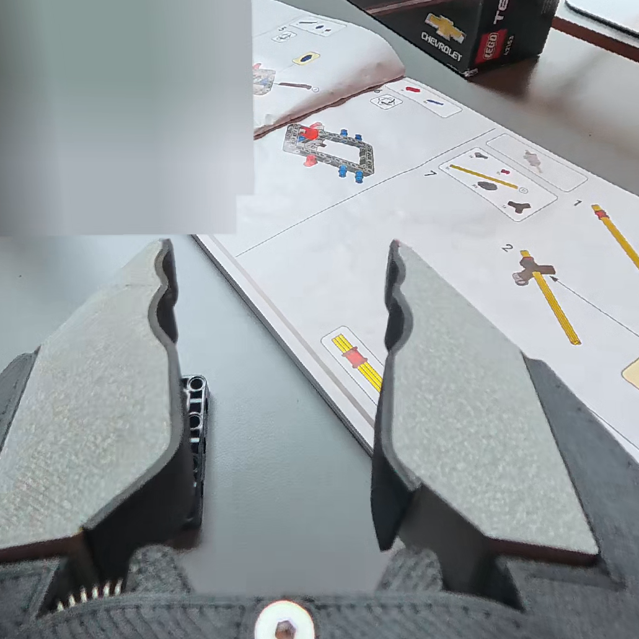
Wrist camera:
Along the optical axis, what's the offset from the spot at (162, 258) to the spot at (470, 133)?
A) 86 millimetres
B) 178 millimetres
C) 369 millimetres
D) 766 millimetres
B) 178 millimetres
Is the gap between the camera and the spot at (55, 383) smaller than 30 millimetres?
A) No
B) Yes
A) No
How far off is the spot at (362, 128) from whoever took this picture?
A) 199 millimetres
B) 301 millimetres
B) 301 millimetres
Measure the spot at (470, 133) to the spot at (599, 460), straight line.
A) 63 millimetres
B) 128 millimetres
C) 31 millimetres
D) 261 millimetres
D) 261 millimetres
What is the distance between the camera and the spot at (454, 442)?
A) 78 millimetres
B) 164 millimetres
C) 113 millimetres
A) 78 millimetres
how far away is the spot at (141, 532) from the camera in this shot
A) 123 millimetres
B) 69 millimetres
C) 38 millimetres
B) 69 millimetres
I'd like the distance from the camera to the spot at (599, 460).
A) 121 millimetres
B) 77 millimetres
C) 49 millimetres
B) 77 millimetres
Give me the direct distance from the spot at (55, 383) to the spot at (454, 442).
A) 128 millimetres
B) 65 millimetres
B) 65 millimetres
